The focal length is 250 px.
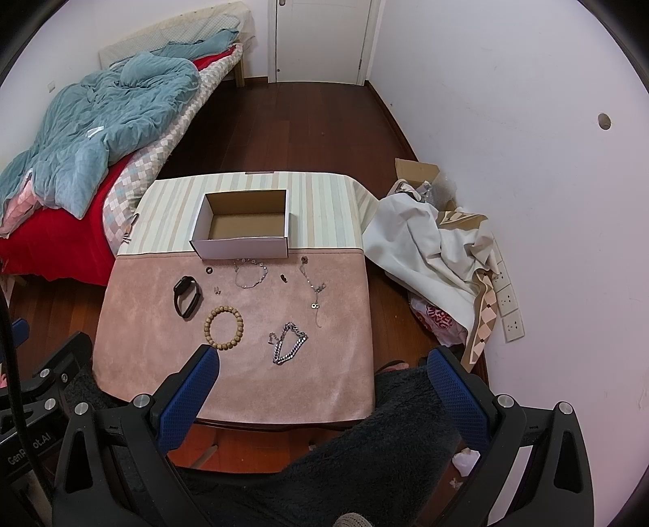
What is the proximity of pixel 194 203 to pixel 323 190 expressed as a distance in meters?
0.317

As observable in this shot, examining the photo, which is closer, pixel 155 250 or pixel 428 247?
pixel 155 250

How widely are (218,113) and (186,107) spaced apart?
36.00 inches

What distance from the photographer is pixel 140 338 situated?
38.1 cm

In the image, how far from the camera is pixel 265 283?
0.458m

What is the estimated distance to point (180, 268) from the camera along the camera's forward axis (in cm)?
45.6

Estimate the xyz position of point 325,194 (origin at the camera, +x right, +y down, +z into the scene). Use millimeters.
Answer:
(7, -193, 573)

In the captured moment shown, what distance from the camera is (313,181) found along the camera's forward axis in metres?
0.589

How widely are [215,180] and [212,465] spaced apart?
90.3 cm

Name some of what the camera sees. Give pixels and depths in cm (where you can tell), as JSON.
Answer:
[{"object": "box", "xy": [241, 247], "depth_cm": 43.9}, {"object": "thin necklace", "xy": [314, 288]}]

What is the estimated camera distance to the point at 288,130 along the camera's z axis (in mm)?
1431

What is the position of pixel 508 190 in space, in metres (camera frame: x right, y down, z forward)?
(0.625, -0.287, 0.640)

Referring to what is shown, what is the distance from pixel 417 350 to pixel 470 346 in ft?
0.694

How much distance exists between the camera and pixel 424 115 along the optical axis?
1099 millimetres

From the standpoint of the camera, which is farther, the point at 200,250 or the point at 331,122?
the point at 331,122

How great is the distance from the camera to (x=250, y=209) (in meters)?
0.514

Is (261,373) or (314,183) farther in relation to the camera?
(314,183)

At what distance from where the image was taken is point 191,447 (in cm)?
63.0
